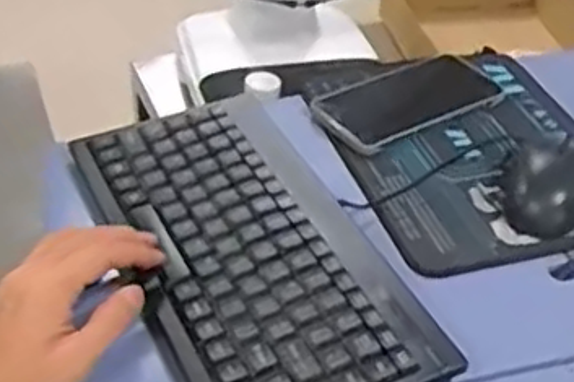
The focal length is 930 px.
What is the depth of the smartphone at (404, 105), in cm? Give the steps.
Edges: (327, 131), (483, 73)
Physical span parallel to the image plane ≈ 13.7 cm
Apparent span = √((483 - 327)² + (131 - 73)²) = 166 px
Distance = focal length × physical span / apparent span = 930 × 13.7 / 166 = 76.8 cm
